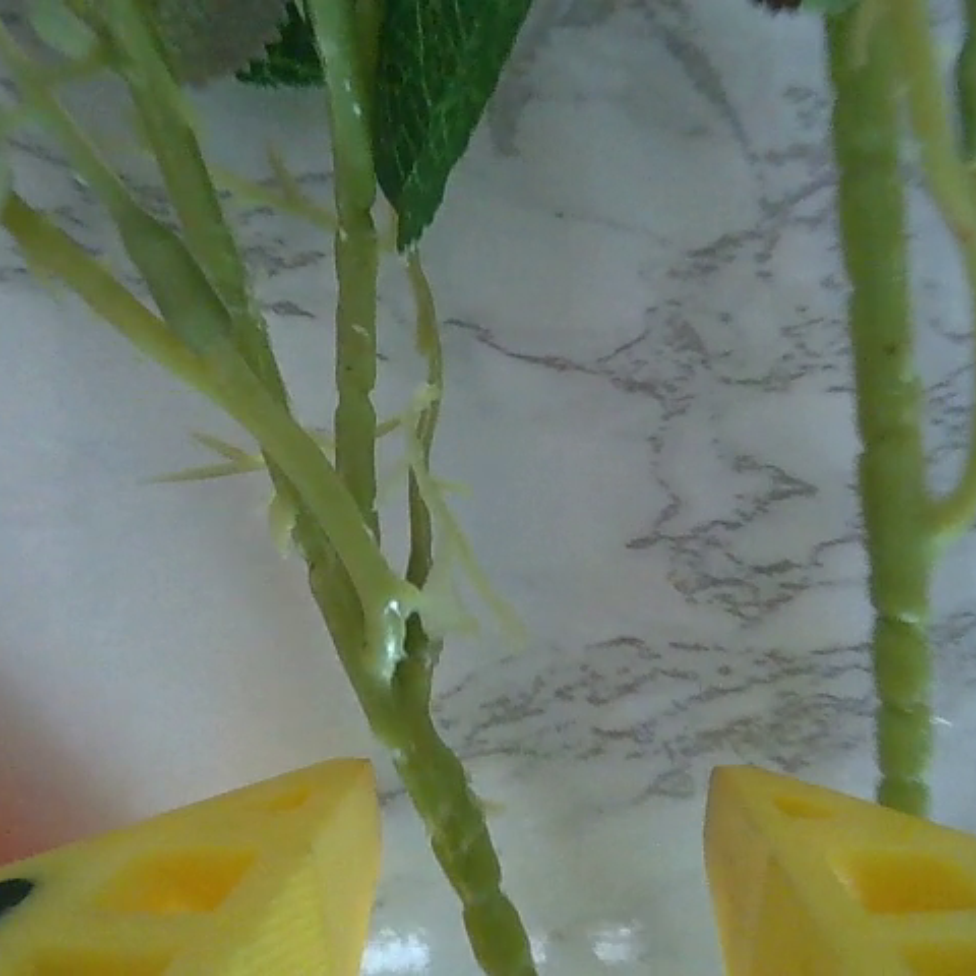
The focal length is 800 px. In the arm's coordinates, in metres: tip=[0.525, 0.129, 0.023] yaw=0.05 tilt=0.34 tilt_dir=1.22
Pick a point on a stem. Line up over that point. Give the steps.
Stem: pixel (867, 127)
Going straight down, the gripper lands at: (536, 776)
Error right in the image ~ 0.038 m
Error up in the image ~ 0.077 m
Image right, in the arm's axes = (cos(yaw), sin(yaw)) = (cos(0.05), sin(0.05)) = (0.999, 0.050)
Image up, in the arm's axes = (-sin(yaw), cos(yaw)) = (-0.050, 0.999)
Move = error right * image right + error up * image up = 0.038 * (0.999, 0.050) + 0.077 * (-0.050, 0.999) = (0.034, 0.079) m
New position = tip + move = (0.525, 0.129) + (0.034, 0.079) = (0.559, 0.208) m
Distance to move = sqrt(0.034**2 + 0.079**2) = 0.086 m
Lined up before moving (within 0.02 m)? 0.086 >= 0.02, so no
